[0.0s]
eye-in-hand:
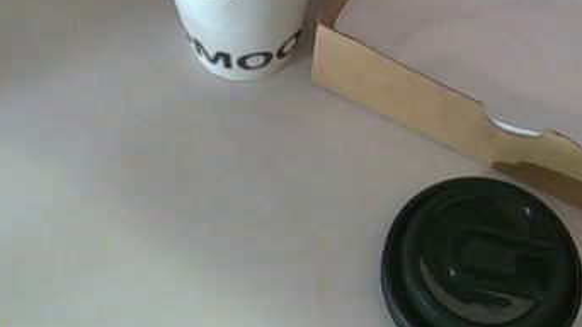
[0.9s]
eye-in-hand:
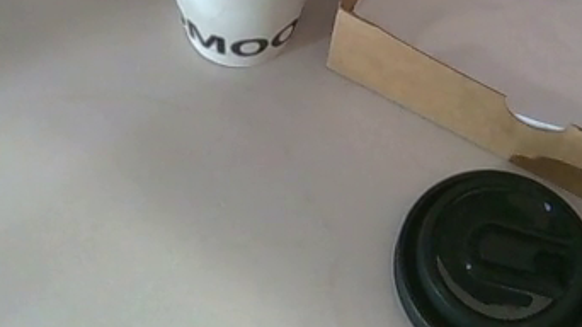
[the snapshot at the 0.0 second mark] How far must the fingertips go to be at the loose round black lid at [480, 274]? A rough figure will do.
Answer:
about 21 centimeters
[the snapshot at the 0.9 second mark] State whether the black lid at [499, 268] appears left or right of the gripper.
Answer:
right
